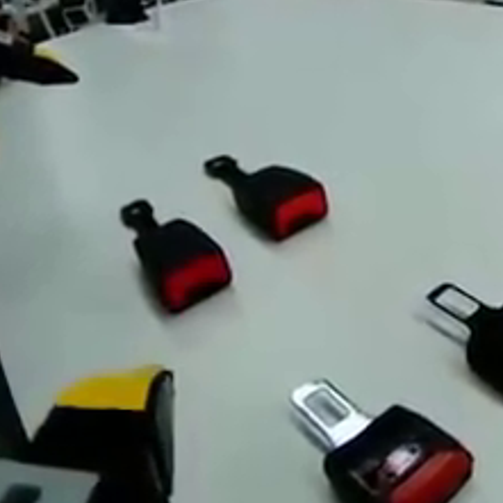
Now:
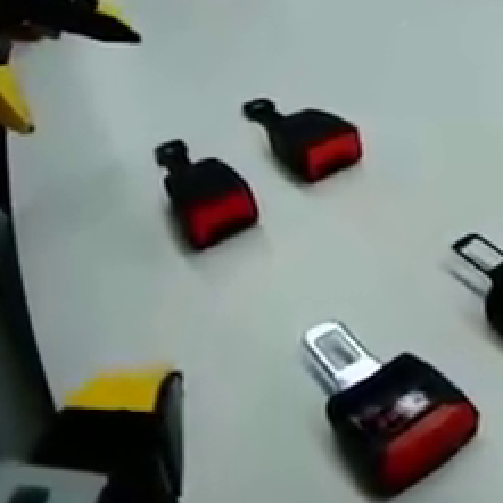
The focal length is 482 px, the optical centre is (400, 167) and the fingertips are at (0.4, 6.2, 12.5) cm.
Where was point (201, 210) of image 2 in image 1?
[174, 273]
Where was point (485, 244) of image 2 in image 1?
[459, 293]
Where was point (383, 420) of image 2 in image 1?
[382, 472]
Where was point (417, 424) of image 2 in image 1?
[415, 473]
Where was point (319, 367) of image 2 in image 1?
[311, 426]
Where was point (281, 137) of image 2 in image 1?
[246, 195]
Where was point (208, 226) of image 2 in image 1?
[182, 289]
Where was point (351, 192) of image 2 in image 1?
[320, 248]
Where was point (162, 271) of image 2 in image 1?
[138, 336]
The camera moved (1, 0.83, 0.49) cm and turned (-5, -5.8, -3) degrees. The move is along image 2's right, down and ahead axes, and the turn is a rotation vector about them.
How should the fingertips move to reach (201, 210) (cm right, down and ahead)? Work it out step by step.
Match in image 1: (174, 273)
Lens distortion: too large to triangulate
Depth ≈ 27.5 cm
Right of the camera ≈ -12.1 cm
Down from the camera ≈ 2.6 cm
From the fingertips = (right, down, depth) - fingertips = (-12.1, 2.6, 27.5) - (0.4, 6.2, 12.5) = (-12.5, -3.6, 15.0) cm
Would the fingertips close on that exact spot? no
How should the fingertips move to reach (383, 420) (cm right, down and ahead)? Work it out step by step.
Match in image 1: (382, 472)
Lens distortion: too large to triangulate
Depth ≈ 16.6 cm
Right of the camera ≈ -0.6 cm
Down from the camera ≈ 9.7 cm
From the fingertips = (right, down, depth) - fingertips = (-0.6, 9.7, 16.6) - (0.4, 6.2, 12.5) = (-1.0, 3.5, 4.1) cm
Would the fingertips close on that exact spot? no
